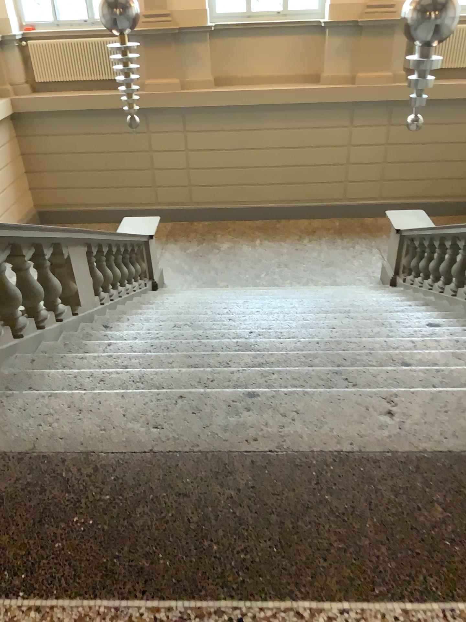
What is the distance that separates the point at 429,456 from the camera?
183cm

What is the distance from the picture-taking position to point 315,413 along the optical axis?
81.3 inches

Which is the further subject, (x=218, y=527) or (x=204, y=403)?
(x=204, y=403)

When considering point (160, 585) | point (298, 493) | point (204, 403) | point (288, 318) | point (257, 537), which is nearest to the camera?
point (160, 585)

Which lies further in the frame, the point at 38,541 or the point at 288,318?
the point at 288,318

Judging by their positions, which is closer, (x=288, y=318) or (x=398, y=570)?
(x=398, y=570)

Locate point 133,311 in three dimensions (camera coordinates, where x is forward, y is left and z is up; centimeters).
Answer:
(437, 83, -6)

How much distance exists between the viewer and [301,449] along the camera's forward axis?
73.8 inches

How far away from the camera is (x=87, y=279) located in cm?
411

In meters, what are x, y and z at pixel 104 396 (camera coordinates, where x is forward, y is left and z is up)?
(2.28, 0.56, -0.40)

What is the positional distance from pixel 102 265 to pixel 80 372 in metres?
2.35

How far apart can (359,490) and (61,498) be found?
3.26ft

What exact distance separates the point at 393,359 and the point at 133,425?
1448mm

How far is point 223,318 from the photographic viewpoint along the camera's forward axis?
4.11 metres

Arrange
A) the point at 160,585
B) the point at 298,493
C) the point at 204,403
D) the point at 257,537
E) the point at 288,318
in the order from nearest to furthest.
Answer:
the point at 160,585
the point at 257,537
the point at 298,493
the point at 204,403
the point at 288,318

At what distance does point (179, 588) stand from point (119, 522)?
0.98ft

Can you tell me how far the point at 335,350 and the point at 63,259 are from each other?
6.93 feet

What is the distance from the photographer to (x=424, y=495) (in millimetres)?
1688

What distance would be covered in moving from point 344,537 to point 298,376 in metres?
1.02

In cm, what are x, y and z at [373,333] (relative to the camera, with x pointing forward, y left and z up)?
(348, -96, -19)

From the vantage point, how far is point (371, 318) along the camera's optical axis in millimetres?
3996

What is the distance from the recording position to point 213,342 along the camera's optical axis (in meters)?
3.34

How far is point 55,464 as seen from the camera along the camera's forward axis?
1.85m
